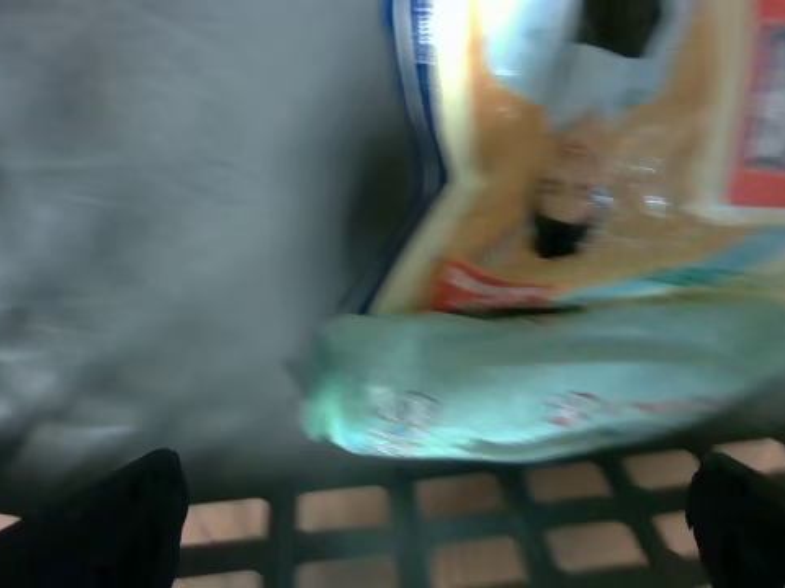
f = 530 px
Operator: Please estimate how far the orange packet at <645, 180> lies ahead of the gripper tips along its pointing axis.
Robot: Roughly 3.1 centimeters.
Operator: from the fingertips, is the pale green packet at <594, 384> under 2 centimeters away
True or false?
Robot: False.
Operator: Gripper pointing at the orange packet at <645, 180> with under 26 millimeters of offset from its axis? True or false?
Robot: False.
